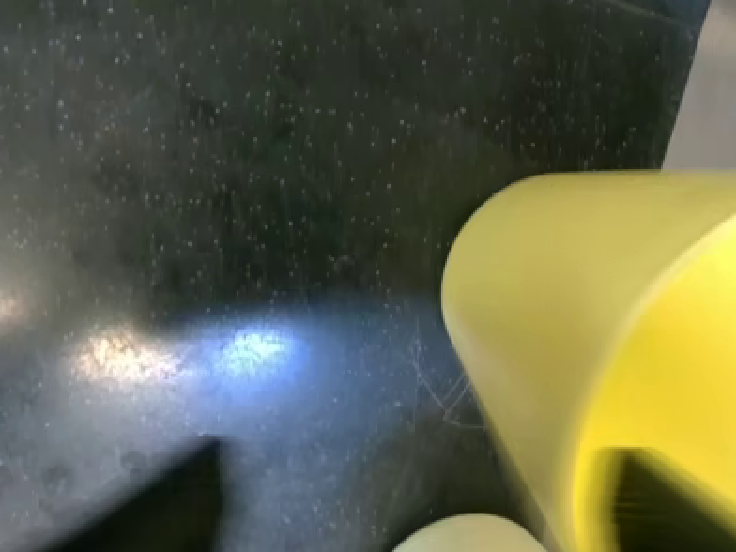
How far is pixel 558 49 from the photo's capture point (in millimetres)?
152

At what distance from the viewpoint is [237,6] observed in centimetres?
13.1

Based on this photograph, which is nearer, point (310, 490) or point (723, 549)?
point (723, 549)

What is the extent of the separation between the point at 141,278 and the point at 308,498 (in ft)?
0.236

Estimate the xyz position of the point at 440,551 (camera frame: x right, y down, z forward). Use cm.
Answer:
(1.9, 7.3, 15.7)

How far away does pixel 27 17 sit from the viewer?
121mm

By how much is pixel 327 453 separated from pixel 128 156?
87 mm

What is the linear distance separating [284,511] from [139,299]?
67 millimetres

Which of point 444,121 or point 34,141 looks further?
point 444,121

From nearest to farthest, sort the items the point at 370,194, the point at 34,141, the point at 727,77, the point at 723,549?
the point at 723,549, the point at 34,141, the point at 370,194, the point at 727,77

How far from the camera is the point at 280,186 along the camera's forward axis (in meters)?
0.142

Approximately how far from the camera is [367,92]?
0.467 ft

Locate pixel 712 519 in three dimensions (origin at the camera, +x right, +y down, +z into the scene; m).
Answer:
(0.043, 0.030, 0.073)

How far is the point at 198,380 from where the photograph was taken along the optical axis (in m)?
0.147

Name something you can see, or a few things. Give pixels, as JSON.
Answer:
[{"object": "yellow cup", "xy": [701, 331]}]

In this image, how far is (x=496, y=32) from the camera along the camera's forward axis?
5.78 inches

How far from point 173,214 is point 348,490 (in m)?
0.086

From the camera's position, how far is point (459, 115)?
14.9 cm
